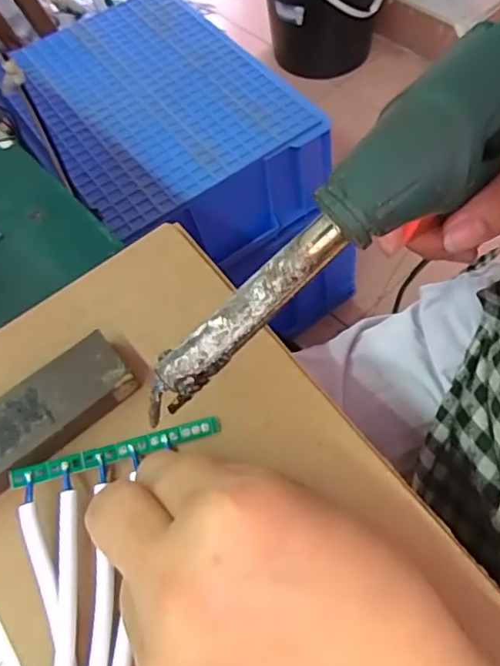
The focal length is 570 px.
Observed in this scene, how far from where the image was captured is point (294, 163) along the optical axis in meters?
0.793

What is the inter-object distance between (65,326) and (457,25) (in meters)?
1.642

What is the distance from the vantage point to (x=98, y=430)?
0.248m

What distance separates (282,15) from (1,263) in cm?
144.2

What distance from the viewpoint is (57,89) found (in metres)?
0.881

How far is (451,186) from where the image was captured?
184 mm

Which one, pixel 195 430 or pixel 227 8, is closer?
pixel 195 430

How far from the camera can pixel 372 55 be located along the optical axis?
64.00 inches

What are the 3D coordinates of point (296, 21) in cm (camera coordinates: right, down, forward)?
(12.4, -83.8, 147.8)

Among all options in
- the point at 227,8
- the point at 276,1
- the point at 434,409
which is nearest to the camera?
the point at 434,409

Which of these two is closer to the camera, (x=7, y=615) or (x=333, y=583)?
(x=333, y=583)

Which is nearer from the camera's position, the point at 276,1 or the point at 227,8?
the point at 276,1

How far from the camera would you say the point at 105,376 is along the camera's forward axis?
0.788ft

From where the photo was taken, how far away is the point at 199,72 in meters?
0.860

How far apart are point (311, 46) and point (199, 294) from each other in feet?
4.988

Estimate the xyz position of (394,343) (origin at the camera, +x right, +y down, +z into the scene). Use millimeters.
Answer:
(104, 7, 408)

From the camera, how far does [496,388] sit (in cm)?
29.0

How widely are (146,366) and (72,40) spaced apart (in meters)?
0.885

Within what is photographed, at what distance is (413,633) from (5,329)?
0.704 feet

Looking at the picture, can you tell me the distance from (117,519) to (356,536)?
6.8 cm

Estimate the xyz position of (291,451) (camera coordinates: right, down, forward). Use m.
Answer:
(0.017, 0.047, 0.230)

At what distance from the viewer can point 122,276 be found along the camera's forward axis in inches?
11.12

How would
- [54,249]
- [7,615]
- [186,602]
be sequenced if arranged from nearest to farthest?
[186,602]
[7,615]
[54,249]
